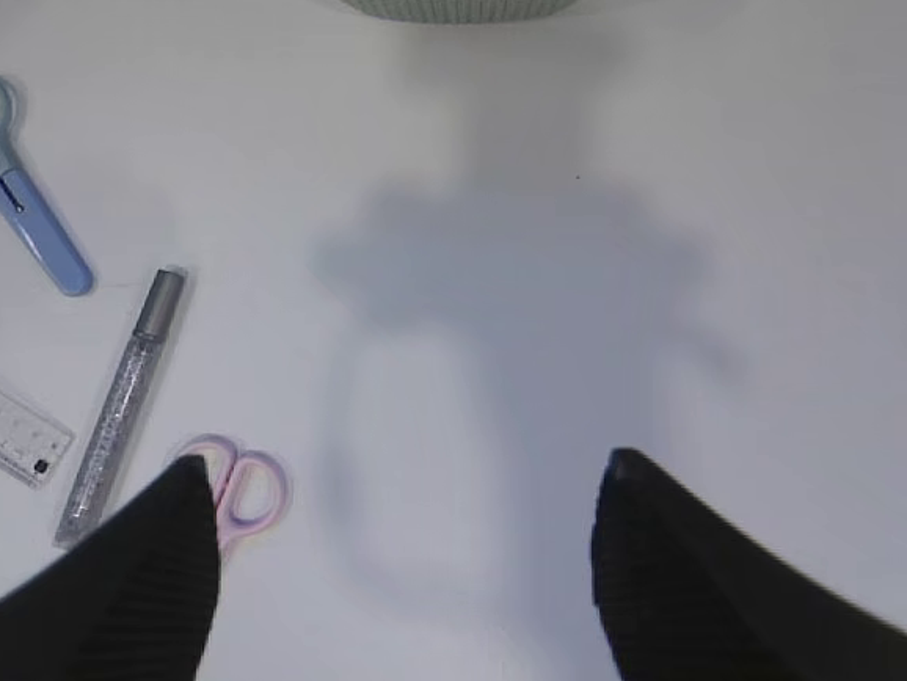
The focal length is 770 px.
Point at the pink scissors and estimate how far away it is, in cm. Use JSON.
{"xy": [233, 468], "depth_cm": 34.4}
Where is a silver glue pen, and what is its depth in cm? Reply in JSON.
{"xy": [131, 385], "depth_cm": 34.6}
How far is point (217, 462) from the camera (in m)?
0.347
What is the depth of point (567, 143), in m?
0.352
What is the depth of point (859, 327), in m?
0.331
